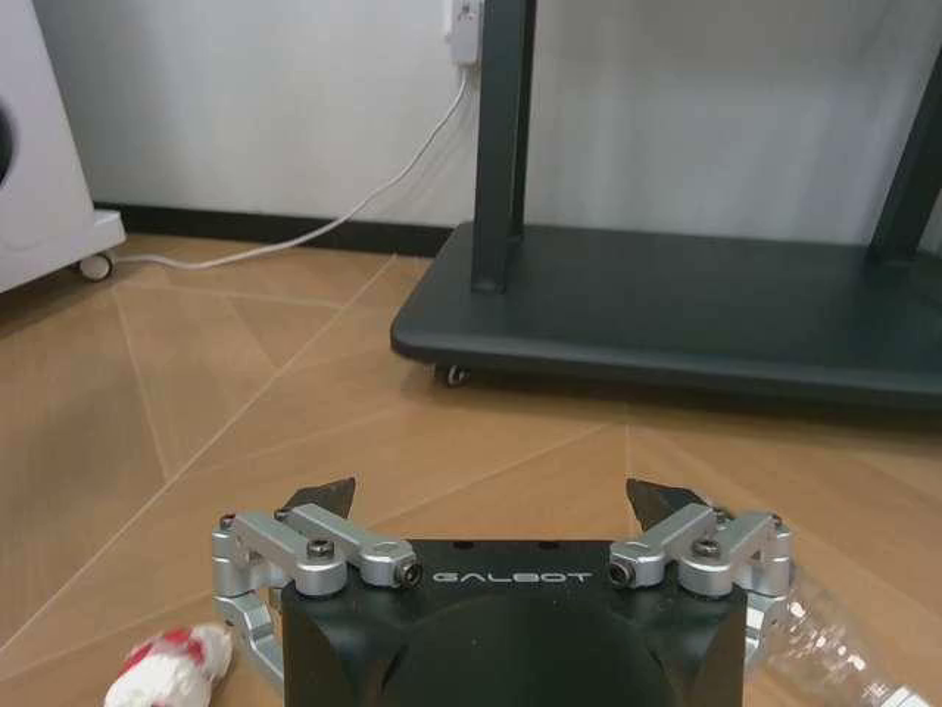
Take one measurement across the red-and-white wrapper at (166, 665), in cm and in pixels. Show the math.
True span ≈ 5.5 cm
Edges: (124, 665), (227, 665)
Span in the image = 227 − 124 = 103 px
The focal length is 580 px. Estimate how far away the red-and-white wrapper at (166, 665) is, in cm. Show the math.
Distance from the camera = focal length × true span ÷ span in the image = 580 × 5.5 ÷ 103 = 31.0 cm
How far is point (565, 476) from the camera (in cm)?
52.1
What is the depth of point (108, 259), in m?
0.92
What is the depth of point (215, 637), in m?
0.34
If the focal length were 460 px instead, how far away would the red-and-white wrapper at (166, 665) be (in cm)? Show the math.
Distance from the camera = focal length × true span ÷ span in the image = 460 × 5.5 ÷ 103 = 24.6 cm
